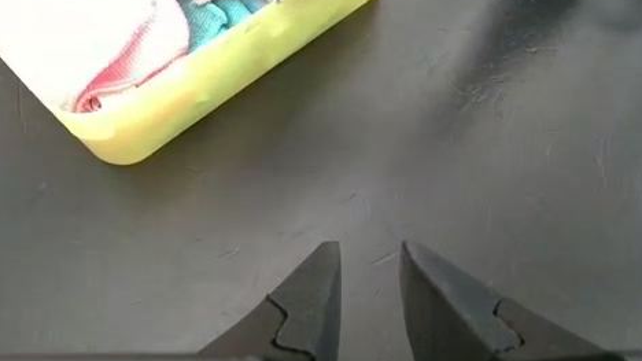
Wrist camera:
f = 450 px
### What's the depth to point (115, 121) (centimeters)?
19.5 centimeters.

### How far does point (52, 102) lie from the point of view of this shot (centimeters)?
19.0 centimeters.

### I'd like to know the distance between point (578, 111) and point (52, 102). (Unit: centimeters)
31.9 centimeters.

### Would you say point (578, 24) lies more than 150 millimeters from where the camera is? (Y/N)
Y.

